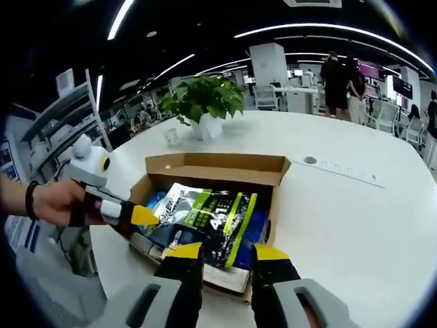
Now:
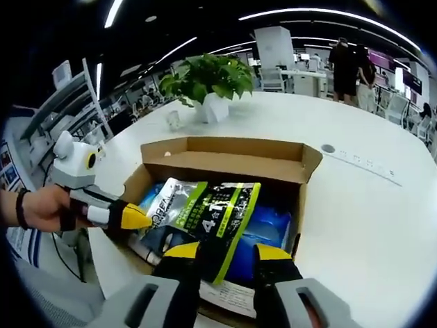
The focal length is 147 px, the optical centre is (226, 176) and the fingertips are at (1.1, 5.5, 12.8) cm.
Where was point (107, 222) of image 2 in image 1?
[118, 217]
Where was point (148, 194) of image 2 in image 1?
[150, 201]
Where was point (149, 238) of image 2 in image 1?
[156, 235]
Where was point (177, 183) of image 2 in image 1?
[182, 188]
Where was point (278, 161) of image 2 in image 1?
[262, 172]
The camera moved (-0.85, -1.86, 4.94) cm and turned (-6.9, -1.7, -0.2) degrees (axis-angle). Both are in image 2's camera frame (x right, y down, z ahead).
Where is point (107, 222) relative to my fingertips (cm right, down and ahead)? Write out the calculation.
In image 1: (118, 217)
Lens distortion: too large to triangulate
Depth by eye ~ 13.6 cm
Right of the camera ~ -15.4 cm
Down from the camera ~ 6.0 cm
Offset = (right, down, depth) - fingertips = (-15.4, 6.0, 13.6) - (1.1, 5.5, 12.8) = (-16.5, 0.5, 0.8) cm
Would the fingertips close on that exact spot? no
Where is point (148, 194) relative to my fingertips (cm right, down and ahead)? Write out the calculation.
In image 1: (150, 201)
Lens distortion: noticeable, but triangulation still works here
Corrected for the turn = (150, 201) rotated by (6.9, 1.7, 0.2) degrees = (156, 183)
Shift in y = 183 - 194 = -11 px
Pixels from centre = 183 - 176 = 7 px
Depth = (focal length * move down - pixels from centre * move ahead) / shift = (147 * (-1.86) - 7 * 4.94) / (-11) = (-273.42 - 34.58) / (-11) = -308 / (-11) = 28.0 cm
Right of the camera ~ -16.7 cm
Down from the camera ~ 4.0 cm
Offset = (right, down, depth) - fingertips = (-16.7, 4.0, 28.0) - (1.1, 5.5, 12.8) = (-17.8, -1.5, 15.2) cm
Would the fingertips close on that exact spot? no
